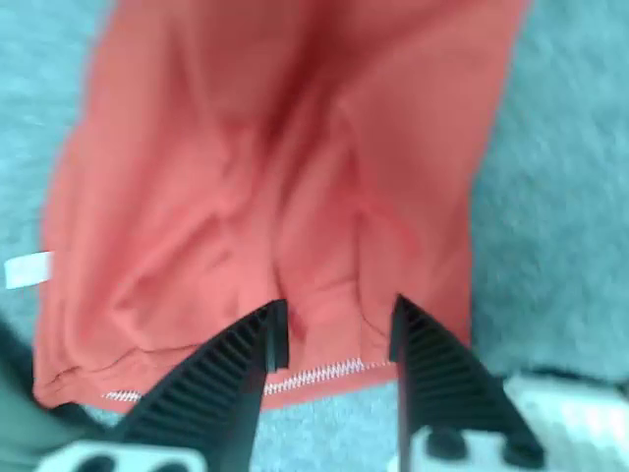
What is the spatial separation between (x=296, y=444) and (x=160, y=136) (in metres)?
0.176

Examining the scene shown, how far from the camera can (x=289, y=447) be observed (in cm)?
24.6

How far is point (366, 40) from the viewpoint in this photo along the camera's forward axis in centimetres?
18.9

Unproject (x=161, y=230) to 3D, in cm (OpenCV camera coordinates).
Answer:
(-7.4, -0.3, 21.8)

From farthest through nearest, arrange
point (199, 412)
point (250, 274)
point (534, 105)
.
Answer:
point (250, 274)
point (534, 105)
point (199, 412)

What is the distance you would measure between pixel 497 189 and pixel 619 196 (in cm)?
5.1

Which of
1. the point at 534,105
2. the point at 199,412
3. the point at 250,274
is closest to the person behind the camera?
the point at 199,412

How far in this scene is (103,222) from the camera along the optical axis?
21.4 cm

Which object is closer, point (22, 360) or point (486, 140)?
point (486, 140)

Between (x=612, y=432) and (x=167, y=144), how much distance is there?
24.6 cm

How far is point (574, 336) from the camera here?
0.208 meters

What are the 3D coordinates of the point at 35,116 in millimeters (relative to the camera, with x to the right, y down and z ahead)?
(-132, -57, 212)

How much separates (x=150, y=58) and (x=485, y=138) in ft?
0.489

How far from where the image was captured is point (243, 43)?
189mm

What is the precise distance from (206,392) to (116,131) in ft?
0.495

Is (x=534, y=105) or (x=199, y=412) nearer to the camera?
(x=199, y=412)

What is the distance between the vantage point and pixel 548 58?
184 millimetres

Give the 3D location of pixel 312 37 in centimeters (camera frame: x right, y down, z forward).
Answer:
(0.0, -8.5, 18.9)

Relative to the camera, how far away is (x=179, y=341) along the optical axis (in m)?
0.233

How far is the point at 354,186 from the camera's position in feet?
0.627

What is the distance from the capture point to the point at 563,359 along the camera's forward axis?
213 mm

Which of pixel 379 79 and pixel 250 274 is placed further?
pixel 250 274

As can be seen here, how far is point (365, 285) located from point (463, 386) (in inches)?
4.53
